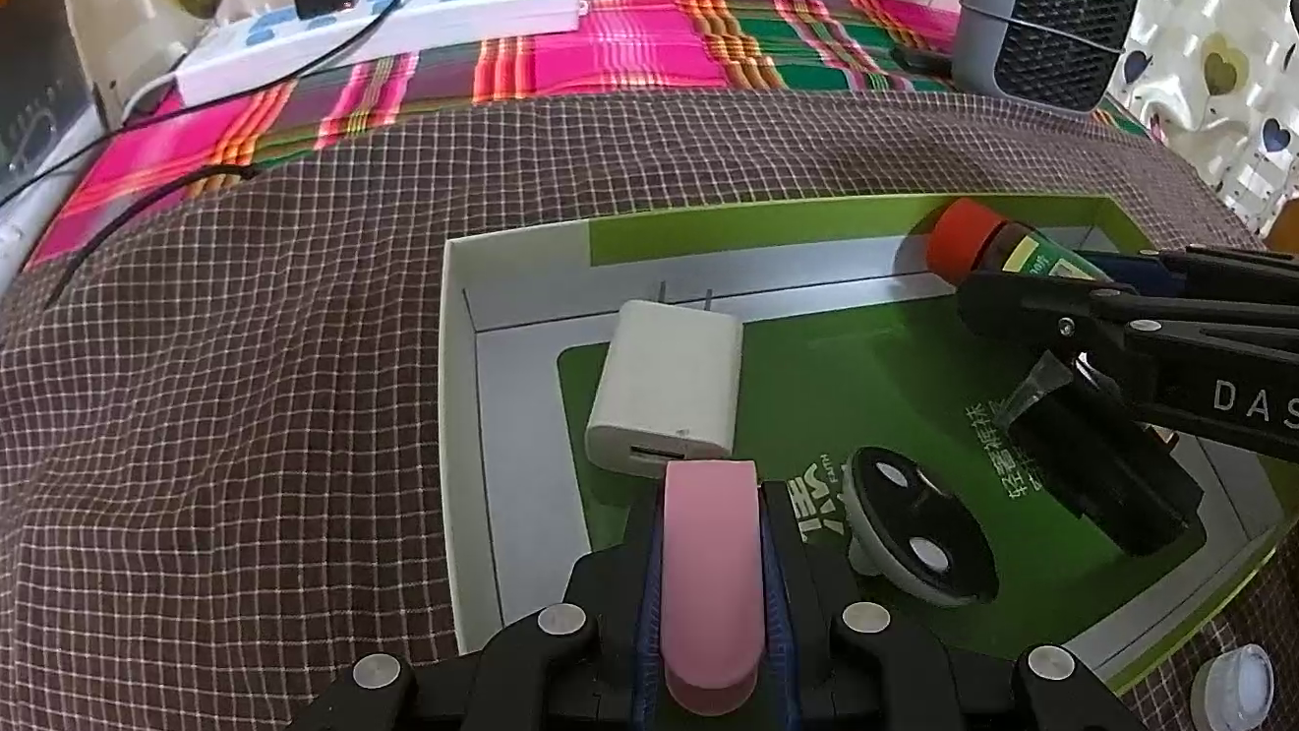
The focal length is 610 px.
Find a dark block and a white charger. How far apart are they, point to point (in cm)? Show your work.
Dark block: at (1100, 464), depth ≈ 13.0 cm
White charger: at (665, 395), depth ≈ 13.5 cm
Difference across the image ≈ 11.3 cm
Depth difference = 13.5 - 13.0 = 0.5 cm
Straight-line distance = √(difference across the image² + depth difference²) = √(11.3² + 0.5²) = 11.3 cm
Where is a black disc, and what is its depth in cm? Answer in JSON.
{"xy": [918, 538], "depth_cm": 11.5}
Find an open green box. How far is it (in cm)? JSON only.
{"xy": [530, 287], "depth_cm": 15.9}
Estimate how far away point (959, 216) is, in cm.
17.1
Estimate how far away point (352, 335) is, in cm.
15.8
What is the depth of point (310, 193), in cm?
18.2
